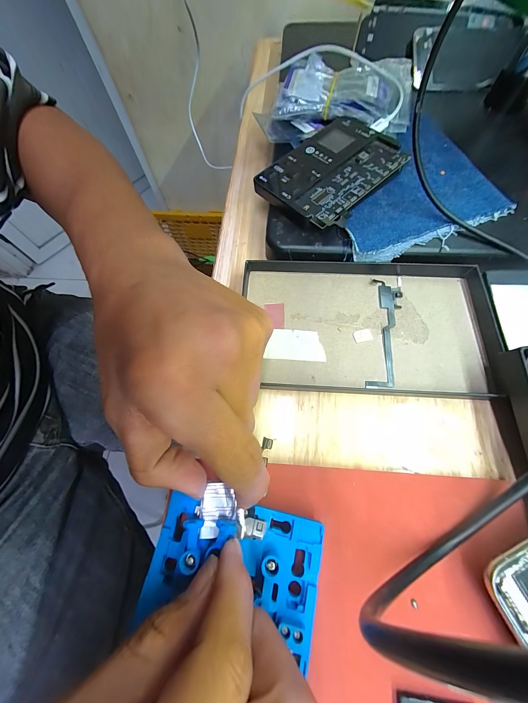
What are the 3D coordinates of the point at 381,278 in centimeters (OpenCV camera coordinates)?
(9.2, -5.7, 20.3)

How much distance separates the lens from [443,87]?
0.248 m

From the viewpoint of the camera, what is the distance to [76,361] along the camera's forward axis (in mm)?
303

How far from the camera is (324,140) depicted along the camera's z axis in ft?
0.695

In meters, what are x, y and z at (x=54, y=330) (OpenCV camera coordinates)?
(-0.256, -0.026, 0.323)

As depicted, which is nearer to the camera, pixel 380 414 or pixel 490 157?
pixel 380 414

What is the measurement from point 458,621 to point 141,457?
16.5cm

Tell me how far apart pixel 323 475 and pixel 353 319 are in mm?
108

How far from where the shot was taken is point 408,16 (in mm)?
258

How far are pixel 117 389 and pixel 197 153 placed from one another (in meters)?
0.637

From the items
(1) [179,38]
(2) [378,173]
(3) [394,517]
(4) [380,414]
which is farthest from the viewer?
(1) [179,38]

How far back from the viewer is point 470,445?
0.523ft

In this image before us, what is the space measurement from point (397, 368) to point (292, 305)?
0.086 m

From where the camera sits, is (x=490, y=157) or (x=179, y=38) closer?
(x=490, y=157)

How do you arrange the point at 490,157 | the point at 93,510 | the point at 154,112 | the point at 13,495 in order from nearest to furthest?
the point at 490,157
the point at 13,495
the point at 93,510
the point at 154,112

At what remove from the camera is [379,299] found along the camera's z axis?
0.197 metres

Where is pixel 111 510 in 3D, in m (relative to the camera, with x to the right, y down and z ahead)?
(-0.204, 0.214, 0.357)

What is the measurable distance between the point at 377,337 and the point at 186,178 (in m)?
0.622

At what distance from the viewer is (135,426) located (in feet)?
0.371

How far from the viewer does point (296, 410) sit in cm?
17.2

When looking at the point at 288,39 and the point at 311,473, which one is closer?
the point at 311,473

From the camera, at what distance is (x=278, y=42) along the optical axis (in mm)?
345

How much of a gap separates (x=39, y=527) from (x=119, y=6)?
72.3cm
